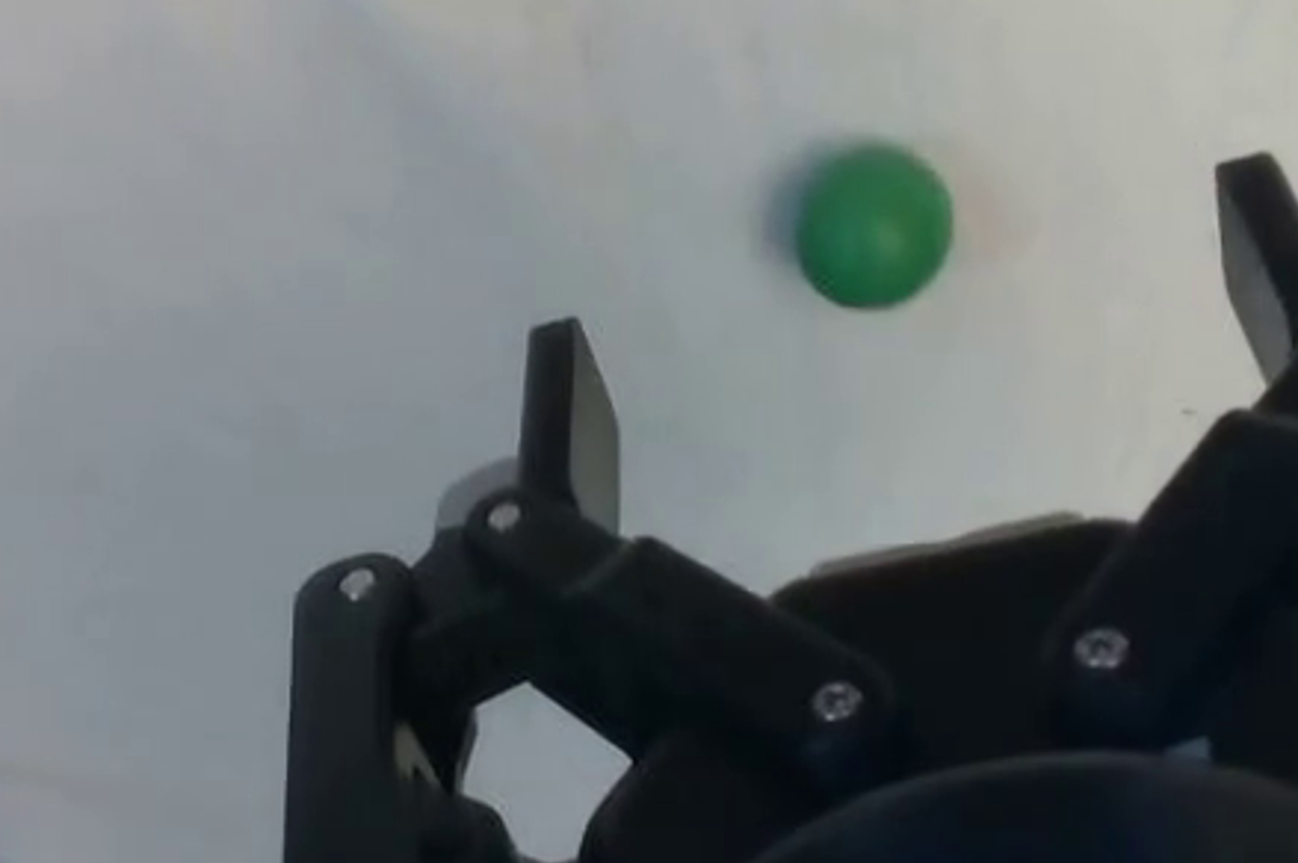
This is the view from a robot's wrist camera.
- Tell me if the green ball would slide into a 0.02m opening without touching the sides. Return a boolean.
- False
